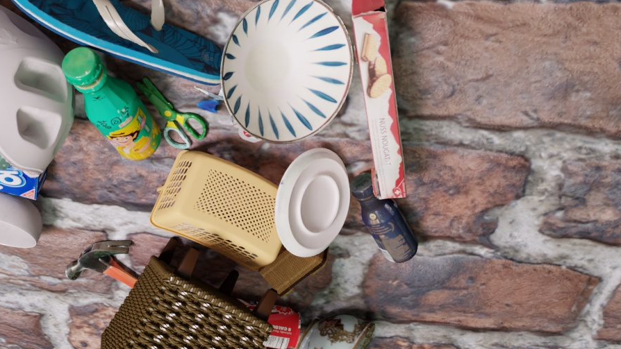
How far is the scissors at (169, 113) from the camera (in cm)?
89.7
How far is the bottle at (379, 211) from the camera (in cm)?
95.0
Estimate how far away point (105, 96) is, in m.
0.774
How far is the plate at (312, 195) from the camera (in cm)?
89.5
